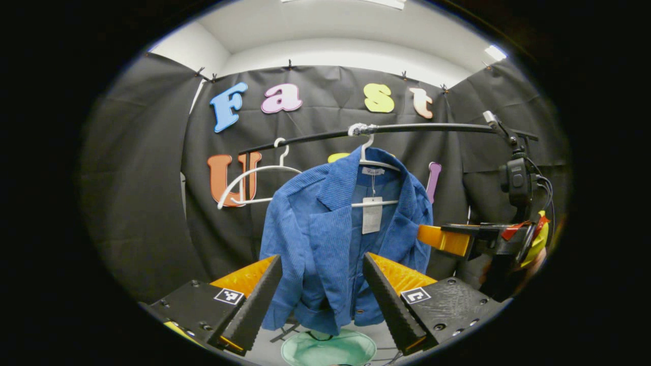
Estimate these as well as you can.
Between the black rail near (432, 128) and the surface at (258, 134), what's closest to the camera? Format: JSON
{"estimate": "black rail near (432, 128)"}

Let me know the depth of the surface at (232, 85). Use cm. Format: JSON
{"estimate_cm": 61}

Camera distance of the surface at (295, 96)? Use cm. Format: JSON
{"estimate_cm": 68}

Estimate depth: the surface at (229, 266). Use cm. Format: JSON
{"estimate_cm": 70}

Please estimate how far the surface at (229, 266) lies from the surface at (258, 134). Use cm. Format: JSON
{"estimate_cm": 81}

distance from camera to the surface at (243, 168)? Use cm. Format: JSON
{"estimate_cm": 67}

